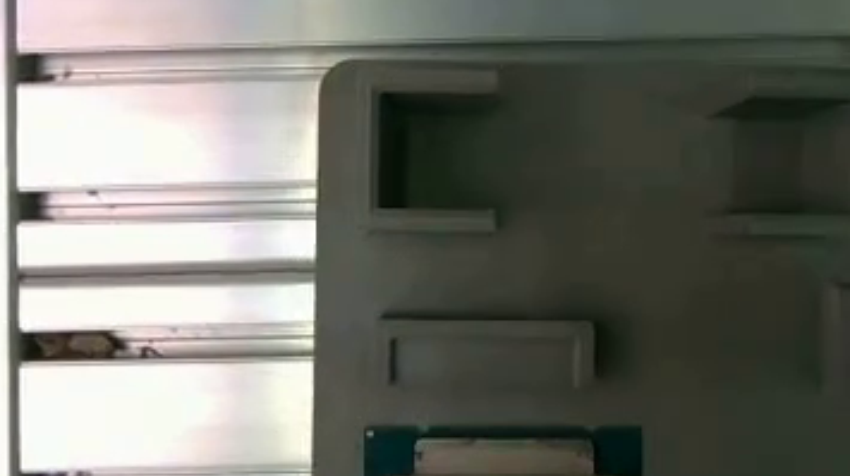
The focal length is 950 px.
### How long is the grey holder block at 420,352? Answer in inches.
approximately 2 inches

